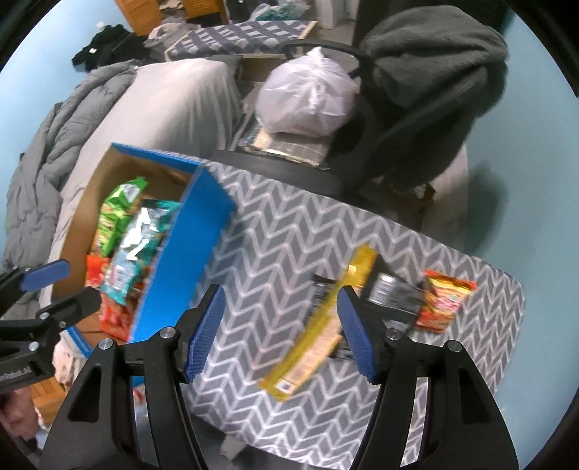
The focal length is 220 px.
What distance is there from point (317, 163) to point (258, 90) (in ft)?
3.813

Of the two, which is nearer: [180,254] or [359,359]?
[359,359]

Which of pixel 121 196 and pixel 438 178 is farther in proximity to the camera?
pixel 438 178

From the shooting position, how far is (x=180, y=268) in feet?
0.796

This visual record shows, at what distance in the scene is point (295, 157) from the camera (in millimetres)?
536

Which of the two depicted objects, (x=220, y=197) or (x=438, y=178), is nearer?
(x=220, y=197)

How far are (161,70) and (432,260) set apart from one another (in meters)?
1.513

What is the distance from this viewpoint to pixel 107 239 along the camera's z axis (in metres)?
0.239

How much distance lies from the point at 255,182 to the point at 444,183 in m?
0.858

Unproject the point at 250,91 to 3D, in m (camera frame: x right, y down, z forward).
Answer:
(-0.207, -1.005, 1.325)

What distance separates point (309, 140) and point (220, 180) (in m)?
0.317

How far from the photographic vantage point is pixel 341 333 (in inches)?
8.41

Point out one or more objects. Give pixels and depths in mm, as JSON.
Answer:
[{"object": "black-silver packet", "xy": [394, 293], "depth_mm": 194}, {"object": "yellow packet", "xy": [318, 329], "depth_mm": 219}, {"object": "orange-red packet", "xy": [445, 300], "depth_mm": 199}]

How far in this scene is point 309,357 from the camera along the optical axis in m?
0.217

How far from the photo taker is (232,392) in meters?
0.252

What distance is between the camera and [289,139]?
0.553 m

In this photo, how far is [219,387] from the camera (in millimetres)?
256

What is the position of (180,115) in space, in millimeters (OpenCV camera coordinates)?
(-444, -532, 823)
